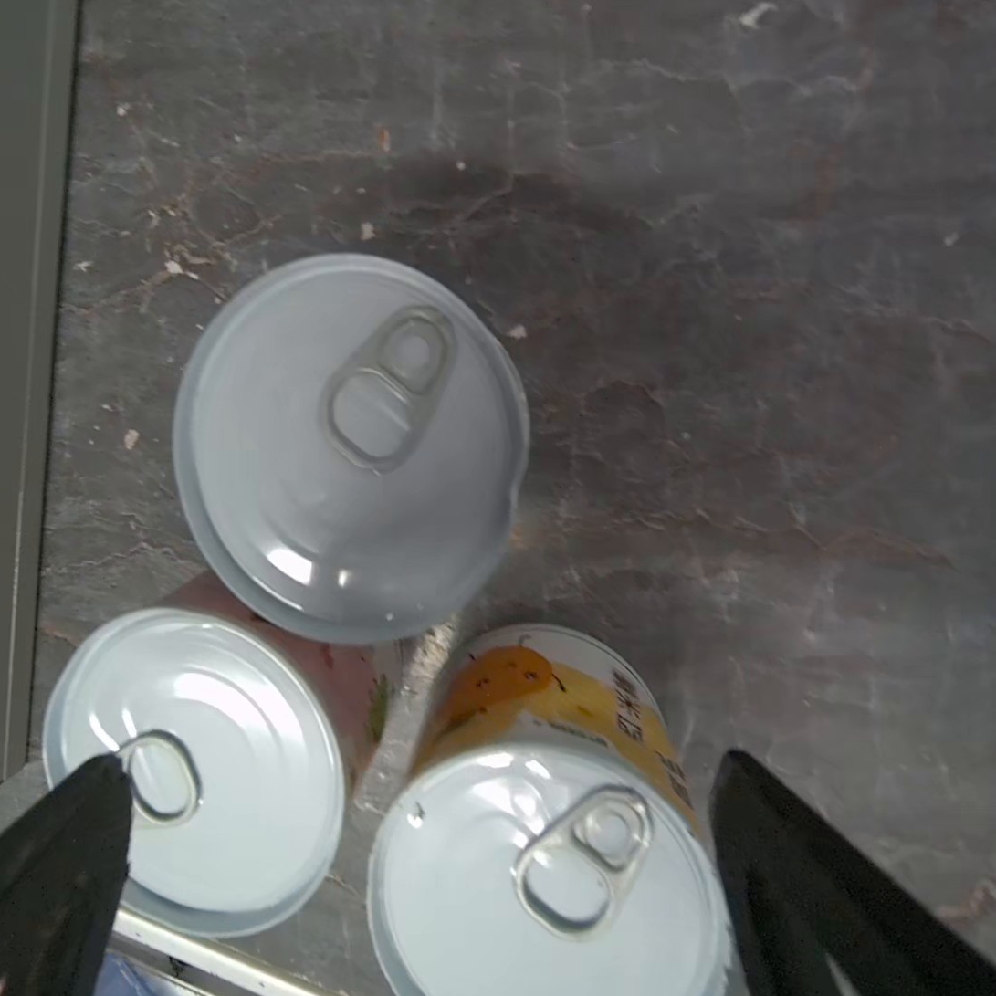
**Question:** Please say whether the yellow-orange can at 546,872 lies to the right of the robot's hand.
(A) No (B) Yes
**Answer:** B

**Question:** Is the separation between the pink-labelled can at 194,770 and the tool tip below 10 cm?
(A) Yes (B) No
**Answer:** A

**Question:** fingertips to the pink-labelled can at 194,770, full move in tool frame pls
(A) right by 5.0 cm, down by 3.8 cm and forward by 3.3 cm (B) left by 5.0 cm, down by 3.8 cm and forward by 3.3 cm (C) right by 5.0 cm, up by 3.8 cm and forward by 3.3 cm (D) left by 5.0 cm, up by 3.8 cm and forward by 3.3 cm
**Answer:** B

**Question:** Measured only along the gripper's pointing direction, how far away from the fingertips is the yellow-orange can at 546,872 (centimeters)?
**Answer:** 1.5 cm

